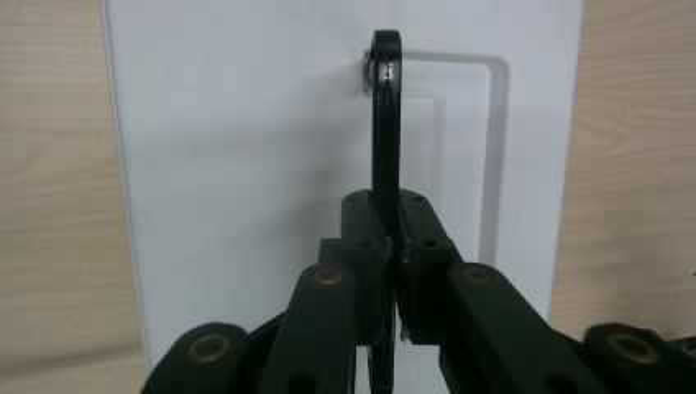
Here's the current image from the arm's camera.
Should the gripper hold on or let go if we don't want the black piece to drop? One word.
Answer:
hold
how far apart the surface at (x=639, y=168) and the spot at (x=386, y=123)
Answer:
About 399mm
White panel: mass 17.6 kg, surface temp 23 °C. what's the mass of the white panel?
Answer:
The white panel's mass is 17.6 kg.
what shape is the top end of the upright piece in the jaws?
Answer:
narrow with a rounded tip
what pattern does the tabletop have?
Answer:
light wood grain
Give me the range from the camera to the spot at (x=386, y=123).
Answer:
About 92mm
